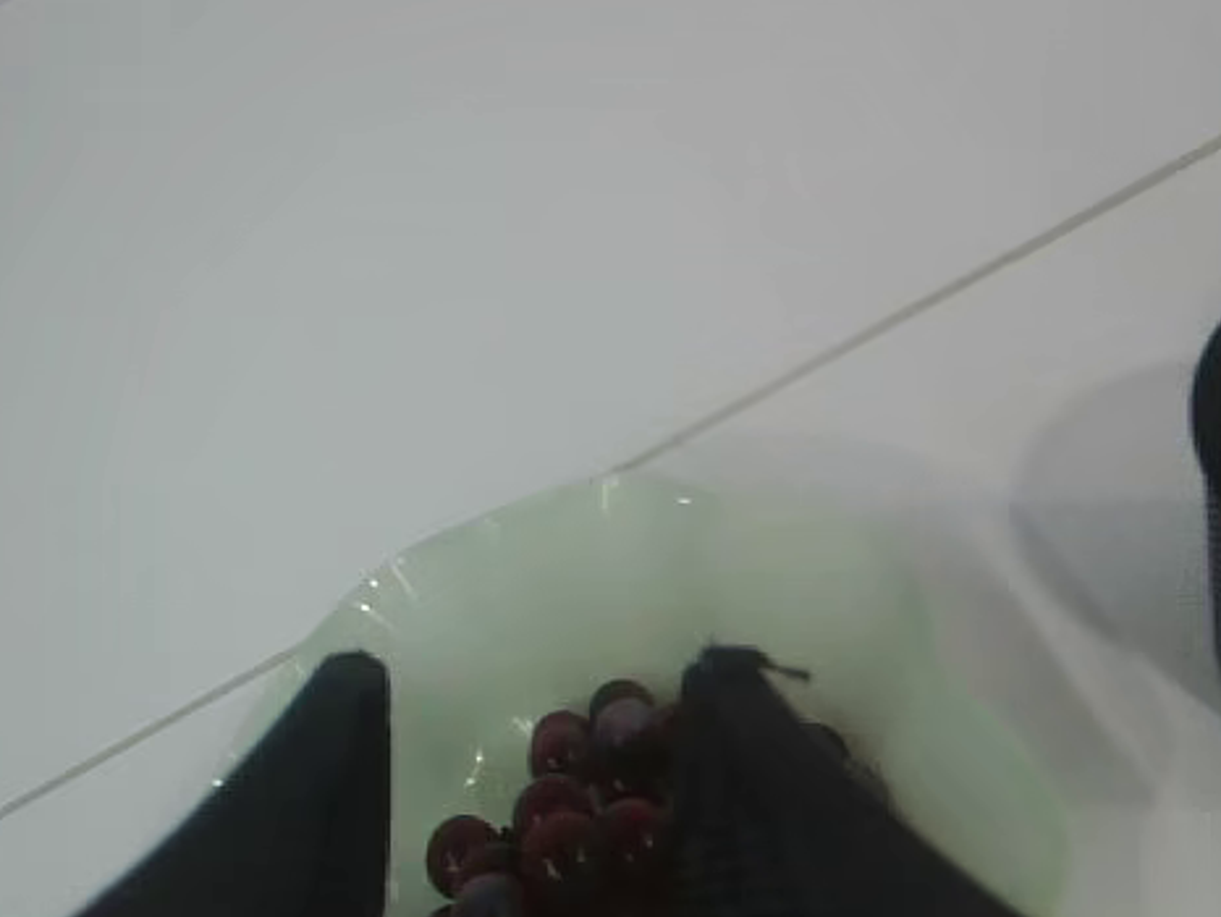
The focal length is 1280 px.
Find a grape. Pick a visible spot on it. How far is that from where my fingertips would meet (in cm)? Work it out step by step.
Where the fingertips would meet: pixel (531, 739), depth ≈ 12.0 cm
Grape: pixel (462, 834), depth ≈ 29.6 cm
Forward = object depth - fingertip depth = 29.6 - 12.0 = 17.6 cm
Right of the fingertips ≈ -1.2 cm
Down from the fingertips ≈ 6.8 cm
Straight-line distance = √(forward² + right² + down²) = √(17.6² + (-1.2)² + 6.8²) = 18.9 cm
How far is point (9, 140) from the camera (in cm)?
74.5
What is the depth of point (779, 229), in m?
0.449
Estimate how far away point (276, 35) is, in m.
0.678
